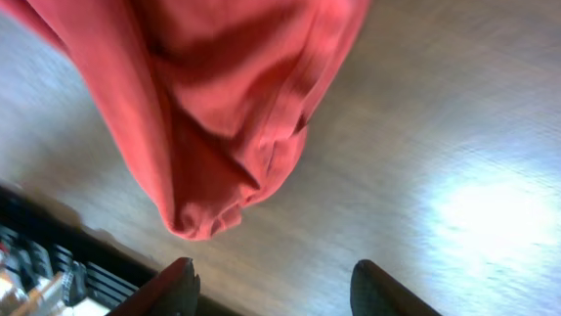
Give me the range from the camera to the spot at column 494, row 134. Measure in inches. Leave out the unit. 6.2
Pick the farther one: the spot at column 102, row 129 or the spot at column 340, row 118. spot at column 102, row 129
Can you tell me which is farther away, the spot at column 296, row 207 or the spot at column 275, row 13? spot at column 296, row 207
Need to know the nearer one: the spot at column 34, row 67 or the spot at column 347, row 98. spot at column 347, row 98
dist the spot at column 347, row 98 to the spot at column 102, row 129 in inches? Leave out the unit. 7.4
